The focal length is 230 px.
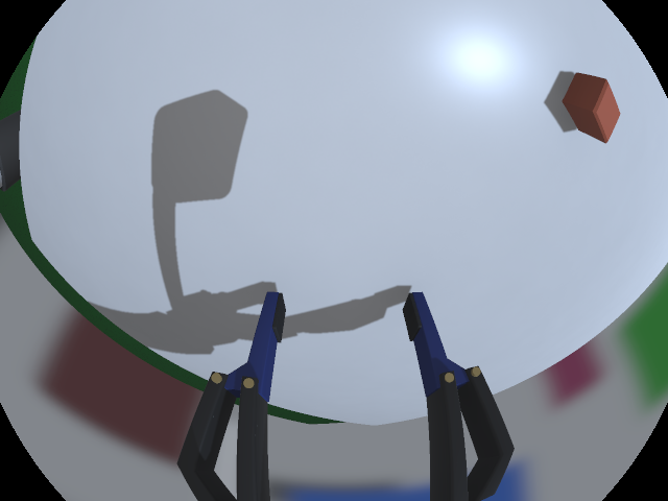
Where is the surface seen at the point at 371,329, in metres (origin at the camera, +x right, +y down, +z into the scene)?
(0.028, 0.059, 0.161)

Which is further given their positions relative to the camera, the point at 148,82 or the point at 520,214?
the point at 520,214

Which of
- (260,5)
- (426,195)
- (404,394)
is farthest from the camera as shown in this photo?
(404,394)

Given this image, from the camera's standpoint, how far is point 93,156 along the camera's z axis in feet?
0.235

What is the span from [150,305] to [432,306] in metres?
0.240

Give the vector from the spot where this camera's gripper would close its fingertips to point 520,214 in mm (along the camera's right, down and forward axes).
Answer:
(95, -49, -32)

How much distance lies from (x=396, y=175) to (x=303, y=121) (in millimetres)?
43

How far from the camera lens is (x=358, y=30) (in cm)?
5.2

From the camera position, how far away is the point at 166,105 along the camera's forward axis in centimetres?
6.5

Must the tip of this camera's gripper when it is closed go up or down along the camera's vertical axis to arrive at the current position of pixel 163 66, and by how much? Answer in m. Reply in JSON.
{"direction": "up", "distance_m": 0.105}

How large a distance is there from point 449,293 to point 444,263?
30 millimetres

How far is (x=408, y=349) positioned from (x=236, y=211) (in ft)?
0.583

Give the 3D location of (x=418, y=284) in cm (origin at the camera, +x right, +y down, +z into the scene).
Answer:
(5.0, 2.0, 12.9)

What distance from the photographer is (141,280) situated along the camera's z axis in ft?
0.455

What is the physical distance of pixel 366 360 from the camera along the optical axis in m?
0.200

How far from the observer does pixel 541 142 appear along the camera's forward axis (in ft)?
0.222

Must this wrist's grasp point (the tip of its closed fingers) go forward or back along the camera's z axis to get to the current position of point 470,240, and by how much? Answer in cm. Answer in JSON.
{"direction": "back", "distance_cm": 1.9}

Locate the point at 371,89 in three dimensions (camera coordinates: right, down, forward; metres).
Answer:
(0.013, -0.057, 0.066)

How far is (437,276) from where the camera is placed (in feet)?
0.407

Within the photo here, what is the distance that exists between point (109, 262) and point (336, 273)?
0.195 meters

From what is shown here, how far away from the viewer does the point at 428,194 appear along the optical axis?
0.302 ft

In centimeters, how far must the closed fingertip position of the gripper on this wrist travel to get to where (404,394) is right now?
27.8

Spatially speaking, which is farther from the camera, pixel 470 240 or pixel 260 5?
pixel 470 240

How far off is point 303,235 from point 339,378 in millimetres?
203

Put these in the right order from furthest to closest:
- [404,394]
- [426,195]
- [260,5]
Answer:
[404,394], [426,195], [260,5]

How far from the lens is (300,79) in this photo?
6.4 centimetres

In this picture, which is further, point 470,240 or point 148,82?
point 470,240
